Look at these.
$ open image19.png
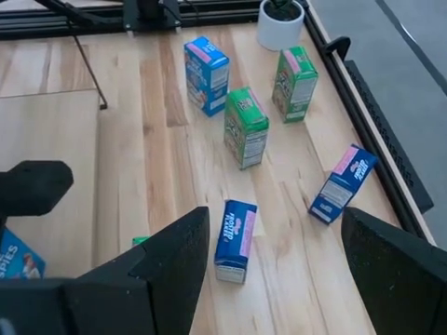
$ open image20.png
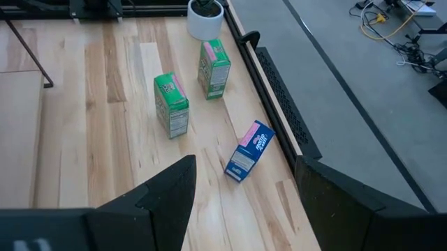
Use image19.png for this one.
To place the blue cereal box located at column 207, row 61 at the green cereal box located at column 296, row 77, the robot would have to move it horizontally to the right in the image.
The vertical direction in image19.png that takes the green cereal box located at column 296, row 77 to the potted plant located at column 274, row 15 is up.
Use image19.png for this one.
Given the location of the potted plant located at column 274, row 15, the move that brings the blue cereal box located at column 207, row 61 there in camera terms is 12.3 centimetres to the right, 16.8 centimetres up and 17.7 centimetres forward.
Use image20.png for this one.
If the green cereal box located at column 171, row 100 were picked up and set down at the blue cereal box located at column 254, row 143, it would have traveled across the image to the right.
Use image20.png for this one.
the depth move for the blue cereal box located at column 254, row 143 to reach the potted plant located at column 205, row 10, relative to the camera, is farther
